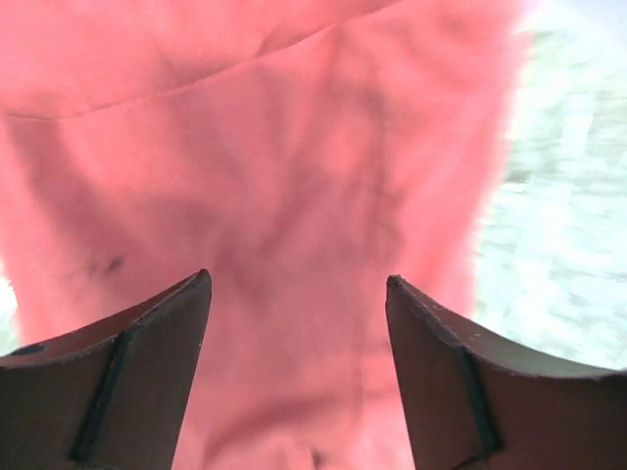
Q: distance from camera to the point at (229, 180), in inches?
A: That's 6.9 inches.
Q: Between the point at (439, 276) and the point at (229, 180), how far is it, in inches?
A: Around 5.5 inches.
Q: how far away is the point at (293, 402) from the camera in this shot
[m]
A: It's about 0.214 meters away.
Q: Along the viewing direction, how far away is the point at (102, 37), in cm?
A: Somewhere near 14.4 centimeters.
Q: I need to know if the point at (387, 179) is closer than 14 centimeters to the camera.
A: nope
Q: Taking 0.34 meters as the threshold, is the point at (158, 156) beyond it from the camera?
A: nope
